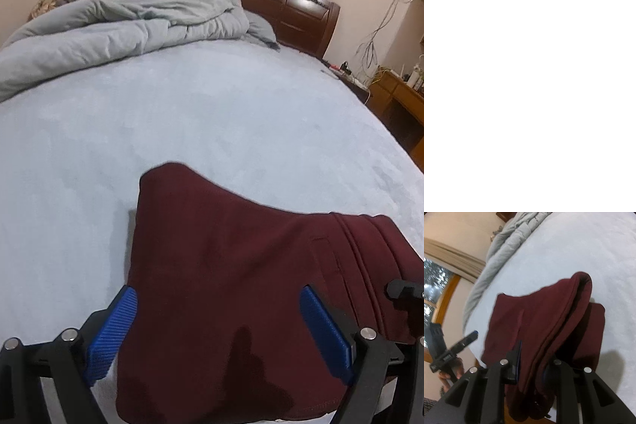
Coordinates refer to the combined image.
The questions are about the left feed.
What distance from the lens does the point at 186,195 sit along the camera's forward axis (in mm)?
200

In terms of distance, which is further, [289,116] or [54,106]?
[289,116]

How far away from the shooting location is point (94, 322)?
7.1 centimetres

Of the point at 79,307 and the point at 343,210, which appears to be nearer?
the point at 79,307

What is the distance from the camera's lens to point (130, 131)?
35.3 cm

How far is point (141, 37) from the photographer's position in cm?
57.2

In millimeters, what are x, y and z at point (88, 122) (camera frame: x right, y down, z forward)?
(-219, -160, 346)

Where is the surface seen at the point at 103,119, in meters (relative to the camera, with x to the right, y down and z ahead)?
(-0.196, -0.167, 0.359)

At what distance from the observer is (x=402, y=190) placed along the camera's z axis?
0.449m

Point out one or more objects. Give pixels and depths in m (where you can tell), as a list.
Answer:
- desk (416, 105)
- dark wooden headboard (293, 8)
- pale blue bed (180, 117): 0.414 m
- crumpled grey duvet (87, 39)

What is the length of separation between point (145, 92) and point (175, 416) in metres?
0.544

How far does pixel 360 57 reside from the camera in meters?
1.454

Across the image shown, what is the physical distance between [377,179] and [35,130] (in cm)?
72.5

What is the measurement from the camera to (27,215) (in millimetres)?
215

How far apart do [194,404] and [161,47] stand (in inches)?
38.12

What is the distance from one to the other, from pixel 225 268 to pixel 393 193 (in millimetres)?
511

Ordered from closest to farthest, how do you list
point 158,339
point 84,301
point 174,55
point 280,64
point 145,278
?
point 158,339, point 145,278, point 84,301, point 174,55, point 280,64

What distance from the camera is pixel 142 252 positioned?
0.552ft
